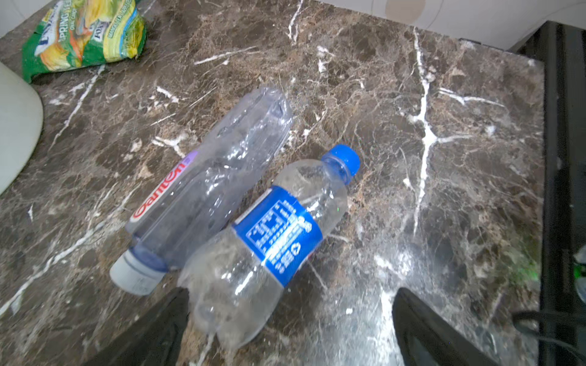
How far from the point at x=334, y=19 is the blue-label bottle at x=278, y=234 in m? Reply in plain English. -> The blue-label bottle at x=278, y=234 and the point at x=334, y=19 sit about 0.304 metres from each other.
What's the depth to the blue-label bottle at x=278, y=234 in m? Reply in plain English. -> In camera coordinates, the blue-label bottle at x=278, y=234 has a depth of 0.127 metres.
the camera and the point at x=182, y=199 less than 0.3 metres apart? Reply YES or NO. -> YES
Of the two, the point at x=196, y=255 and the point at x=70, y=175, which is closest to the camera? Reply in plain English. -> In the comparison between the point at x=196, y=255 and the point at x=70, y=175, the closer to the camera is the point at x=196, y=255.
